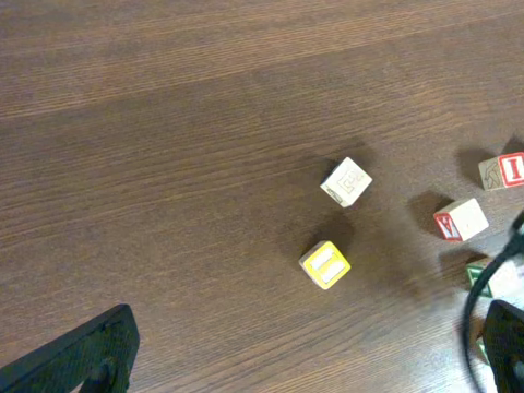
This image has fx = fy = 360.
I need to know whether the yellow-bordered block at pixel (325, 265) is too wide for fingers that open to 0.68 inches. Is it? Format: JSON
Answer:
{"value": true}
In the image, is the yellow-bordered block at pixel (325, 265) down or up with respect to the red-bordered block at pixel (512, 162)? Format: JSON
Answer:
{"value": "down"}
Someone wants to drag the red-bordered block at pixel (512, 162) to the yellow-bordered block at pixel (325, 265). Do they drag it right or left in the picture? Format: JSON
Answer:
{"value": "left"}
